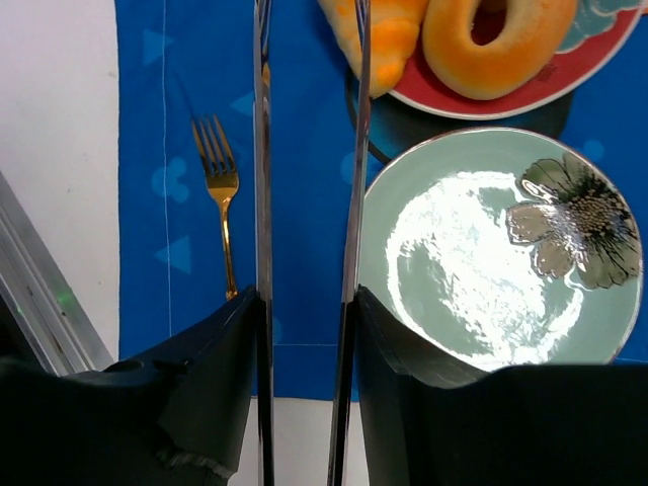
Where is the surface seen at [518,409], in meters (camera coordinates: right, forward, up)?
(0.017, 0.034, -0.014)

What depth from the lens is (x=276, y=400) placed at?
31.7 cm

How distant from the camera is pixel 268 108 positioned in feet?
1.002

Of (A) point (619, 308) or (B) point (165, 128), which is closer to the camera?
(A) point (619, 308)

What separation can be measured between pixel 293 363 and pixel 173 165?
18.6 centimetres

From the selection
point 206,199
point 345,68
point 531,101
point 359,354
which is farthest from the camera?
point 206,199

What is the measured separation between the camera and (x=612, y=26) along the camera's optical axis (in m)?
0.254

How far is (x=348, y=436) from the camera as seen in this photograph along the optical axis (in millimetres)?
299

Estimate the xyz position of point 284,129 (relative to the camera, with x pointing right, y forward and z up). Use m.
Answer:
(-0.031, 0.305, 0.093)

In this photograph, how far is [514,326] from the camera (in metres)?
0.283

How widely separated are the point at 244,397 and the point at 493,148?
23.9 centimetres

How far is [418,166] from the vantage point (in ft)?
0.918

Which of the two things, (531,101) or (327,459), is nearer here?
(531,101)

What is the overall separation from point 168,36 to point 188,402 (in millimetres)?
333

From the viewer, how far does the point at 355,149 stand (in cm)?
29.6

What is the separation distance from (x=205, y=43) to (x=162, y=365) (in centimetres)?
30.9

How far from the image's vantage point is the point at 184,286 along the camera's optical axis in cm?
32.4

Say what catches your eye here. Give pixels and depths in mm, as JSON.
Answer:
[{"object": "green flowered plate", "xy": [486, 253], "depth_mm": 285}]
